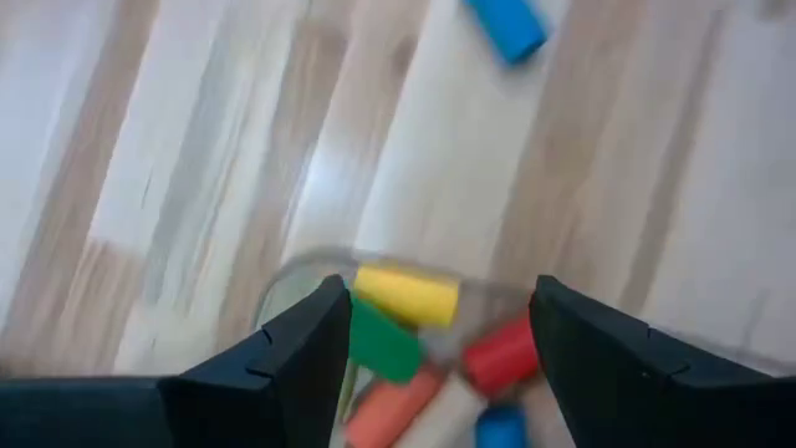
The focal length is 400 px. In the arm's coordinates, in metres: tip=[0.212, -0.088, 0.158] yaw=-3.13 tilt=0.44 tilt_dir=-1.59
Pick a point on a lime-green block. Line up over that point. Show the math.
Lime-green block: pixel (386, 349)
Spot straight below the gripper: (417, 280)
Gap right in the image ≈ -0.017 m
Gap up in the image ≈ -0.038 m
Image right, in the arm's axes = (cos(yaw), sin(yaw)) = (cos(-3.13), sin(-3.13)) = (-1.000, -0.012)
Image up, in the arm's axes = (-sin(yaw), cos(yaw)) = (0.012, -1.000)
Move = gap right * image right + gap up * image up = -0.017 * (-1.000, -0.012) + (-0.038) * (0.012, -1.000) = (0.017, 0.038) m
New position = tip + move = (0.212, -0.088) + (0.017, 0.038) = (0.229, -0.050) m
Distance to move = sqrt(0.017^2 + 0.038^2) = 0.042 m
Lined up before the move (within 0.02 m)? 0.042 >= 0.02, so no
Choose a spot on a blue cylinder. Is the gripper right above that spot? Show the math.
Blue cylinder: pixel (495, 423)
Spot straight below the gripper: (417, 280)
Gap right in the image ≈ 0.048 m
Gap up in the image ≈ -0.086 m
Image right, in the arm's axes = (cos(yaw), sin(yaw)) = (cos(-3.13), sin(-3.13)) = (-1.000, -0.012)
Image up, in the arm's axes = (-sin(yaw), cos(yaw)) = (0.012, -1.000)
Move = gap right * image right + gap up * image up = 0.048 * (-1.000, -0.012) + (-0.086) * (0.012, -1.000) = (-0.049, 0.085) m
New position = tip + move = (0.212, -0.088) + (-0.049, 0.085) = (0.163, -0.003) m
Distance to move = sqrt((-0.049)^2 + 0.085^2) = 0.098 m
Lined up (within 0.02 m)? 0.098 >= 0.02, so no
